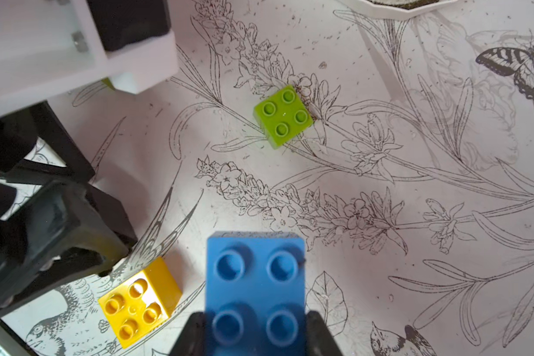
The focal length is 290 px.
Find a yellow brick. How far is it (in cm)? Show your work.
Location: (140, 303)
Endpoints: (126, 280), (158, 325)
Span in pixels = √((158 - 126)² + (325 - 280)²) = 55 px
Physical span ≈ 3.1 cm
Depth = focal length · physical span / span in pixels = 290 · 3.1 / 55 = 16.3 cm
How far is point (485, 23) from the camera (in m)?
0.240
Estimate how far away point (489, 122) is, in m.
0.234
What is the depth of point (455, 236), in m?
0.226
